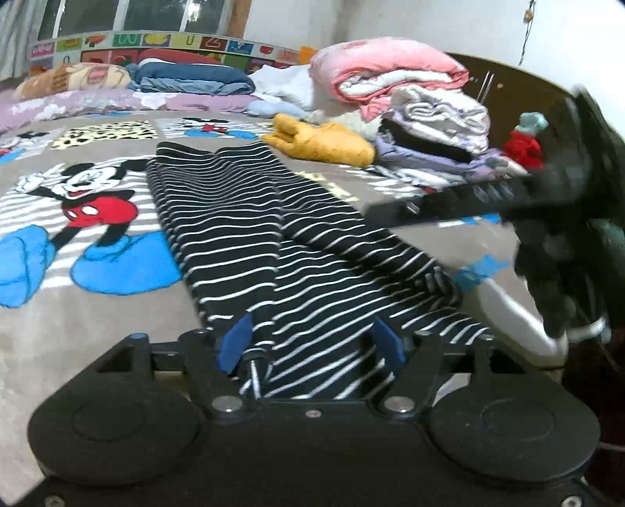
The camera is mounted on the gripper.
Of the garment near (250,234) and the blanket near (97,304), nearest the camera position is the blanket.
